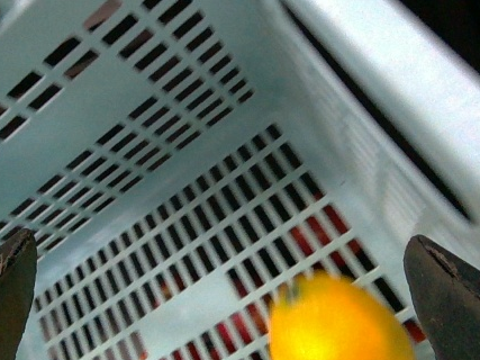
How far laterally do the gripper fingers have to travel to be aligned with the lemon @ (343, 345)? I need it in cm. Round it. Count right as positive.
+7
